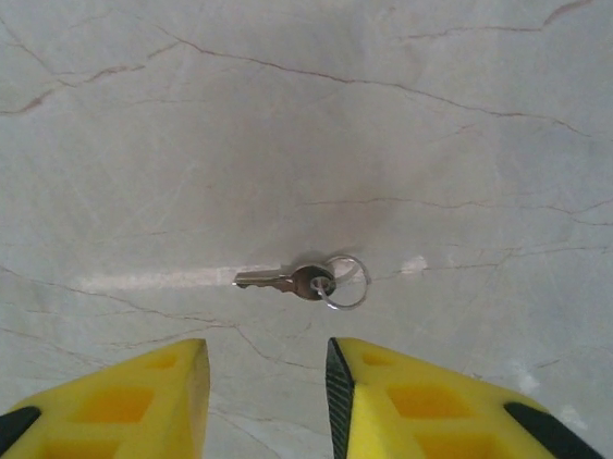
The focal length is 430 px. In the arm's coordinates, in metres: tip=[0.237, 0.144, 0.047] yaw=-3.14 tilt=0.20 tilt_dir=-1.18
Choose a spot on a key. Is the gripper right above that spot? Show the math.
Key: pixel (294, 280)
Going straight down, the gripper lands at: (277, 280)
Offset right in the image ≈ 0.005 m
Offset up in the image ≈ 0.000 m
Image right, in the arm's axes = (cos(yaw), sin(yaw)) = (cos(-3.14), sin(-3.14)) = (-1.000, -0.002)
Image up, in the arm's axes = (-sin(yaw), cos(yaw)) = (0.002, -1.000)
Move = offset right * image right + offset up * image up = 0.005 * (-1.000, -0.002) + 0.000 * (0.002, -1.000) = (-0.005, 0.000) m
Target = tip + move = (0.237, 0.144) + (-0.005, 0.000) = (0.232, 0.144) m
Length of the move = sqrt((-0.005)^2 + 0.000^2) = 0.005 m
Lined up (within 0.02 m)? 0.005 < 0.02, so yes
